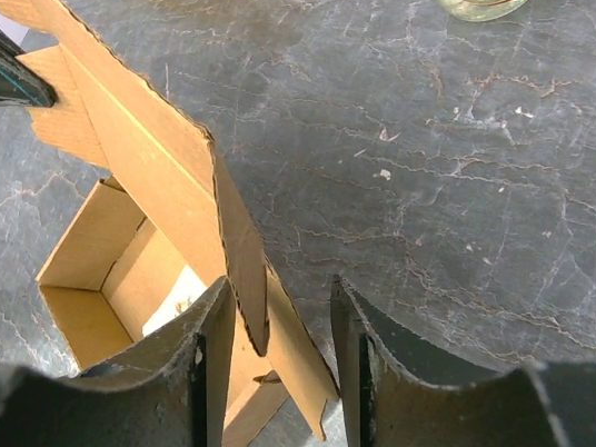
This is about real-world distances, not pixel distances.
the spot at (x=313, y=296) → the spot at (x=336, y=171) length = 0.08 meters
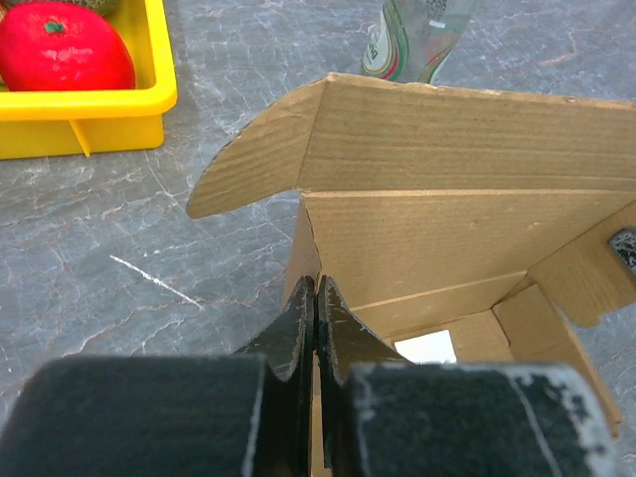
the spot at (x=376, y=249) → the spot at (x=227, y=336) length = 0.12 meters
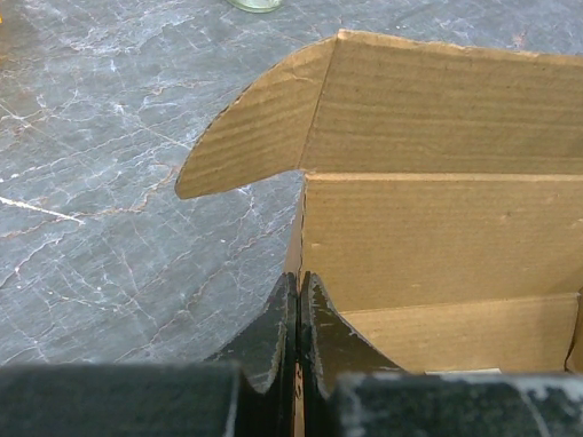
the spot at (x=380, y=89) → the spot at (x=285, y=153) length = 0.03 meters
